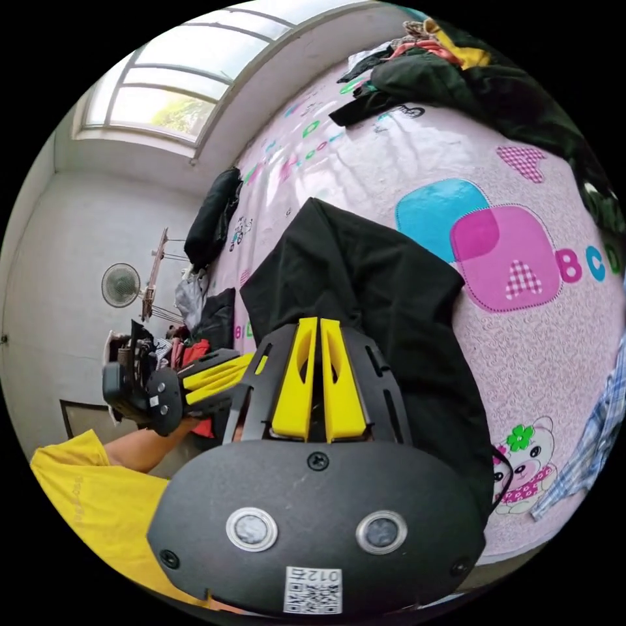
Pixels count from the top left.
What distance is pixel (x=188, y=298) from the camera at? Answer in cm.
It's roughly 95.8 centimetres from the lens.
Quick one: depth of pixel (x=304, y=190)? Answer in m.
Roughly 0.395 metres from the viewpoint.
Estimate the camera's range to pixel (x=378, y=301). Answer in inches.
Estimated at 8.2 inches.
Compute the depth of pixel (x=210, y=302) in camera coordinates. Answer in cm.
Close to 62.8 centimetres.
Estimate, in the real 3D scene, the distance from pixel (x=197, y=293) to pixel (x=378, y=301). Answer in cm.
Roughly 99.8 centimetres in a straight line.
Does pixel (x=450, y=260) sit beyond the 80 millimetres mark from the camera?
yes
